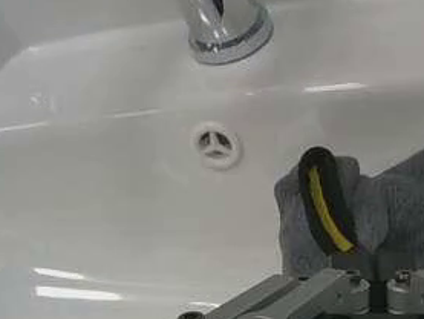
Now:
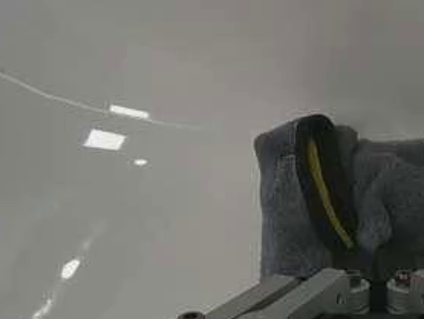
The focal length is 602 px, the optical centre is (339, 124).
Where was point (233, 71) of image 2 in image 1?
[50, 228]
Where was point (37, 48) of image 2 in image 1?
out of view
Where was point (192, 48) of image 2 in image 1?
[21, 212]
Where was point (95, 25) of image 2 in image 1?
out of view
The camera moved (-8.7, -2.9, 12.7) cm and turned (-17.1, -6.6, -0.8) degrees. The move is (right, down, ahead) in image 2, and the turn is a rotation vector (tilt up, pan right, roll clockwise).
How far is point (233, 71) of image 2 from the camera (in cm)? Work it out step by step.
Match in image 1: (50, 228)
Lens distortion: small
Without the rotation = (50, 228) rotated by (17.1, 6.6, 0.8) degrees = (133, 43)
Disparity in x = 133 - 233 = -100 px
Pixels from centre = 133 - 339 = -206 px
Depth = (focal length · move right - pixels from centre · move ahead) / disparity = (602 · (-8.7) - (-206) · 12.7) / (-100) = (-5237.4 - (-2616.2)) / (-100) = -2621.2 / (-100) = 26.2 cm
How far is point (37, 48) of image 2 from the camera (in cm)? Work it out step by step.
Match in image 1: out of view, so can't triangulate
Depth by eye ≈ 26.4 cm
